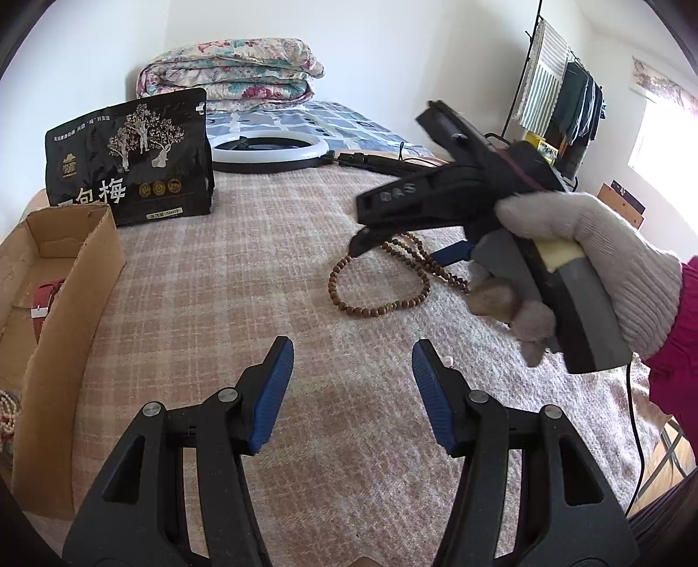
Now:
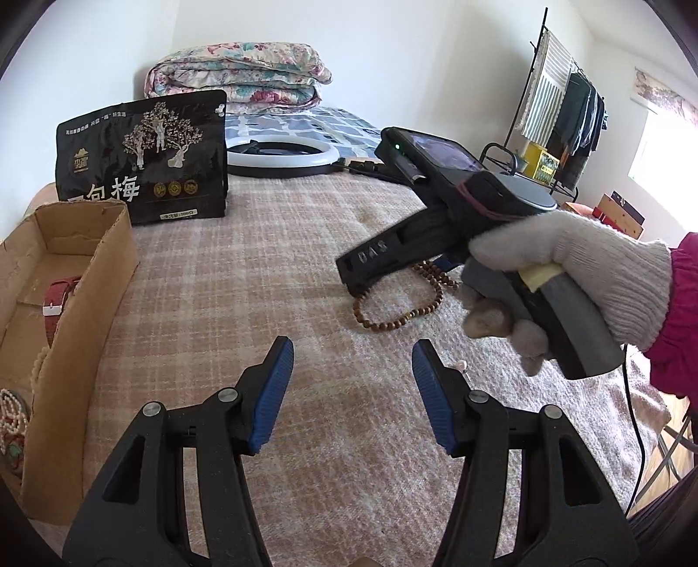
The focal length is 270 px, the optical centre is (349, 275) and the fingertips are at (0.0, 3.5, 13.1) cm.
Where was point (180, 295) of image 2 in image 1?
[162, 294]
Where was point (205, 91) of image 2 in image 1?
[190, 90]
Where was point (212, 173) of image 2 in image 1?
[195, 171]
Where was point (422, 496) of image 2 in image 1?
[402, 499]
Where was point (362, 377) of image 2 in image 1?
[339, 375]
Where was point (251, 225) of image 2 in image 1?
[235, 221]
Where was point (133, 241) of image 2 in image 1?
[119, 242]
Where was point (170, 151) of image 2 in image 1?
[153, 151]
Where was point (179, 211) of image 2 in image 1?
[164, 210]
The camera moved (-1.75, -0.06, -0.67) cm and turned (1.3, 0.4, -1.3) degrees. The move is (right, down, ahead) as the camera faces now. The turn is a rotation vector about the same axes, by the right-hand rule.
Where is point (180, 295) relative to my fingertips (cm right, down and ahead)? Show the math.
In image 1: (162, 294)
Lens distortion: too large to triangulate
Estimated depth ~ 18.8 cm
Right of the camera ~ -13.8 cm
Down from the camera ~ 1.7 cm
Offset = (right, down, depth) - fingertips = (-13.8, 1.7, 18.8) - (0.0, 3.5, 13.1) = (-13.8, -1.8, 5.7) cm
If I closed now, would that point be between the fingertips? no
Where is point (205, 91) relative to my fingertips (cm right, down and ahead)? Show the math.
In image 1: (190, 90)
Lens distortion: too large to triangulate
Estimated depth ~ 19.2 cm
Right of the camera ~ -14.3 cm
Down from the camera ~ -18.2 cm
Offset = (right, down, depth) - fingertips = (-14.3, -18.2, 19.2) - (0.0, 3.5, 13.1) = (-14.3, -21.7, 6.1) cm
If I closed now, would that point be between the fingertips? no
